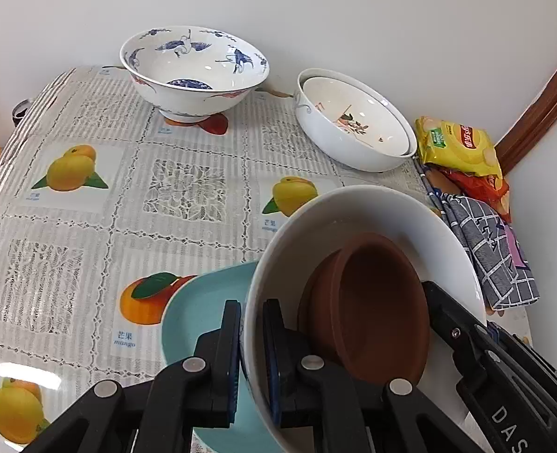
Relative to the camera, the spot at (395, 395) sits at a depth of 6.4 cm.
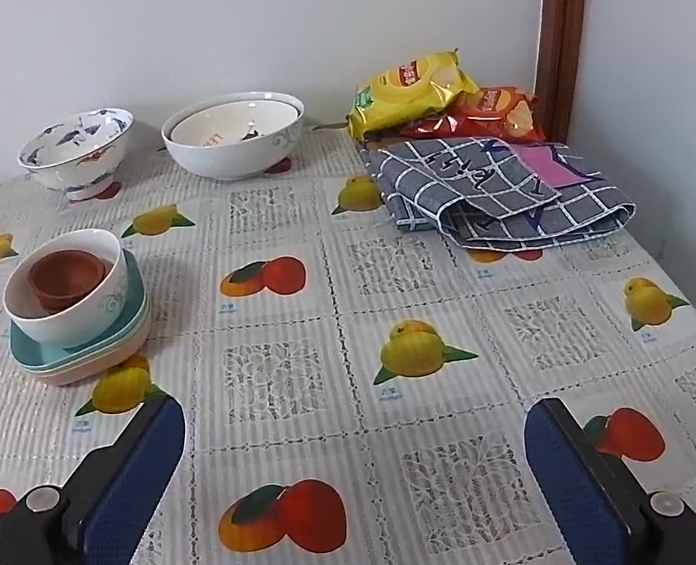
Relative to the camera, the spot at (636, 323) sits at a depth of 39.6 cm.
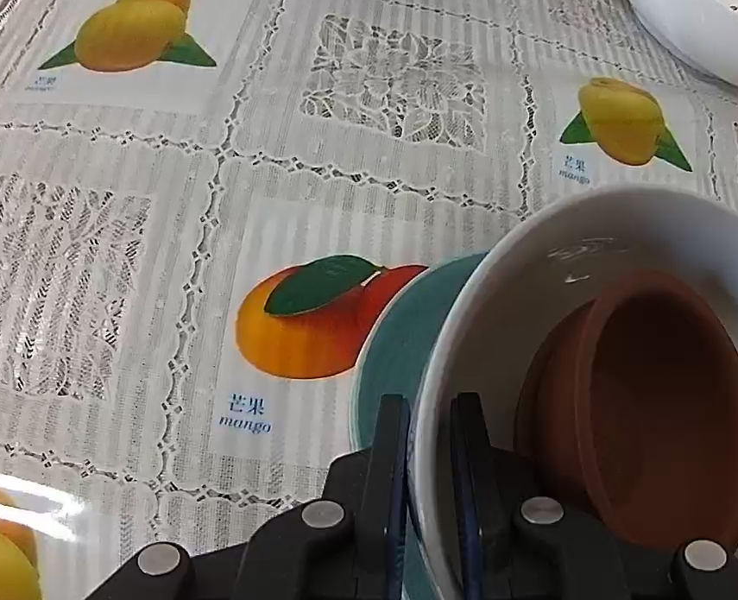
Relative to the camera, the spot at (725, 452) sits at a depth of 10.9 cm.
